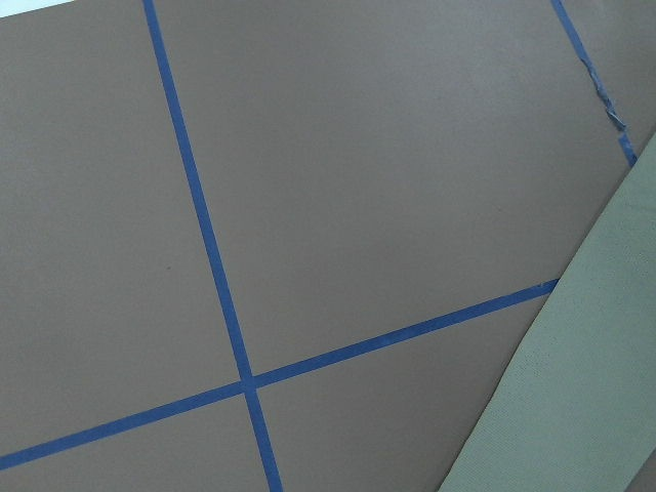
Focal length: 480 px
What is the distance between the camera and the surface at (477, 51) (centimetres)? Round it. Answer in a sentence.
The surface at (477, 51) sits 47 centimetres from the camera.
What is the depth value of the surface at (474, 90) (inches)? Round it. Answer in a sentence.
In this image, the depth of the surface at (474, 90) is roughly 18 inches.
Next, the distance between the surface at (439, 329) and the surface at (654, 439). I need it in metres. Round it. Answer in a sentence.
As the crow flies, the surface at (439, 329) to the surface at (654, 439) is 0.20 metres.
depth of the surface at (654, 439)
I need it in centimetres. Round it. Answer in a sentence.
From the lens, the surface at (654, 439) is about 39 centimetres away.
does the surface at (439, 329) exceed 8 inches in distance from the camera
Yes.
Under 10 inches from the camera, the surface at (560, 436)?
No.
